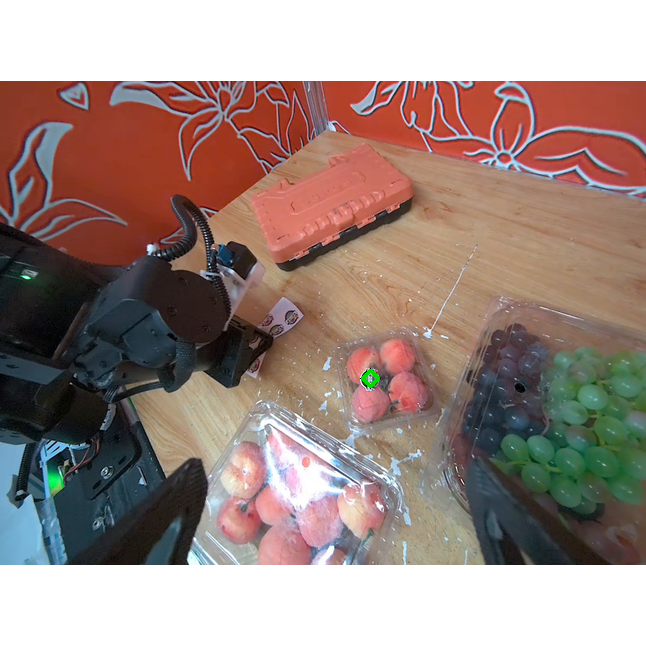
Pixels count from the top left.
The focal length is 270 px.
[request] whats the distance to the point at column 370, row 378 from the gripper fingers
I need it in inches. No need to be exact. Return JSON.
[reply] {"value_in": 8}
